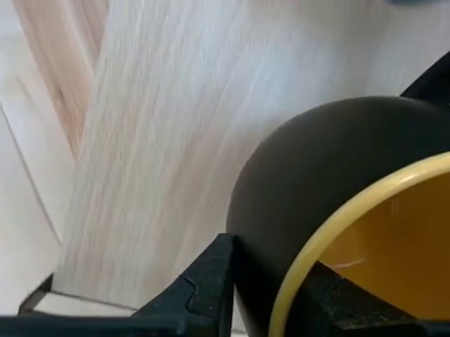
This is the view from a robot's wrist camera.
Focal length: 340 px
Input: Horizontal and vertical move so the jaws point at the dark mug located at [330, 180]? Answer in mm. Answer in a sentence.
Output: Correction is 14mm to the right and 33mm up.
